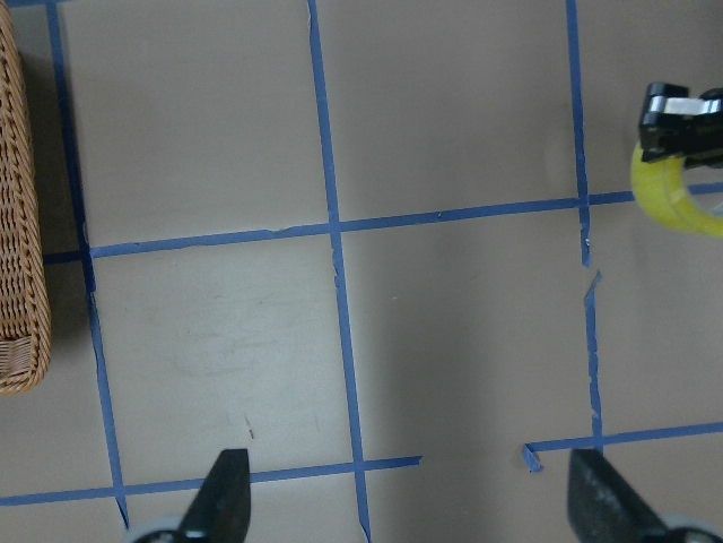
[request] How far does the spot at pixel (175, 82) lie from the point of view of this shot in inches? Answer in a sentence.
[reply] I'd estimate 19.3 inches.
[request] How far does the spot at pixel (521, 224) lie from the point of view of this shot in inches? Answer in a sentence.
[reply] I'd estimate 19.9 inches.
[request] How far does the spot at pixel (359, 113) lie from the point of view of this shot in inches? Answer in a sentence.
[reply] I'd estimate 19.5 inches.
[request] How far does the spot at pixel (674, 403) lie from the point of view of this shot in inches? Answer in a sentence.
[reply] I'd estimate 20.6 inches.
